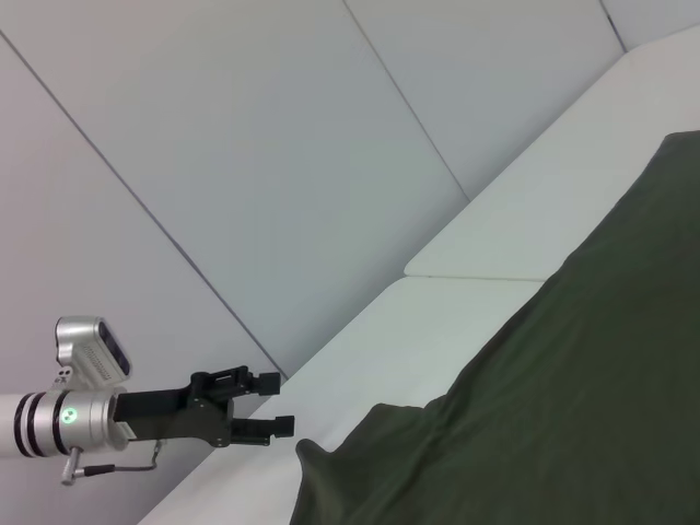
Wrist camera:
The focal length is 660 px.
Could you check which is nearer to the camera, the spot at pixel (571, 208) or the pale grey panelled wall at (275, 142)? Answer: spot at pixel (571, 208)
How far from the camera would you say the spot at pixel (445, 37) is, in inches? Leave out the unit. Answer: 38.9
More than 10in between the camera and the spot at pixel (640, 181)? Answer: yes
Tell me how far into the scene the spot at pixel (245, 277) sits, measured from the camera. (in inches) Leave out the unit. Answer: 35.3
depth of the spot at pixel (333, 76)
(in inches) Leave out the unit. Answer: 36.3
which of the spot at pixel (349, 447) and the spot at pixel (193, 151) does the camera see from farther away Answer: spot at pixel (193, 151)
